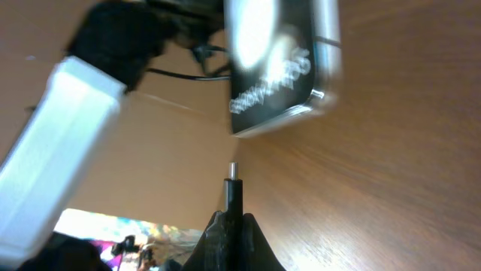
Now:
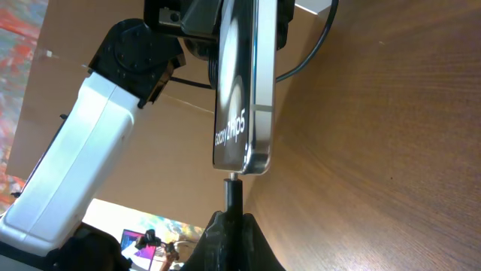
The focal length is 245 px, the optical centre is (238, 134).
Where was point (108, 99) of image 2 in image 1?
[89, 85]
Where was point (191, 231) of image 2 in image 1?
[160, 232]
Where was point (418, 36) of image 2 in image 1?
[387, 26]
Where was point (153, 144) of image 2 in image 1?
[120, 142]
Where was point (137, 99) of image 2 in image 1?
[123, 86]
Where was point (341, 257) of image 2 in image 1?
[326, 239]
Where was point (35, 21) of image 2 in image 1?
out of view
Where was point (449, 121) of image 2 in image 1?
[420, 103]
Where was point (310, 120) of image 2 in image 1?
hidden
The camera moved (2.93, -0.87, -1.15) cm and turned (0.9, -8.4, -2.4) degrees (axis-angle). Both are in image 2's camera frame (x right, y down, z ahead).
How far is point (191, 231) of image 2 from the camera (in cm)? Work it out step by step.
Match in image 1: (160, 232)
Lens distortion: small
Without the rotation = (160, 232) rotated by (-0.9, 8.4, 2.4) degrees = (194, 230)
Shift in x = 194 - 191 = 3 px, too small to triangulate
Depth by eye: about 261.1 cm
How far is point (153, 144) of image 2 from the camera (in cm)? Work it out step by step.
Match in image 1: (120, 142)
Lens distortion: small
Without the rotation = (120, 142) rotated by (-0.9, 8.4, 2.4) degrees = (161, 141)
Shift in x = 161 - 153 = 8 px, too small to triangulate
Depth by eye: about 78.8 cm
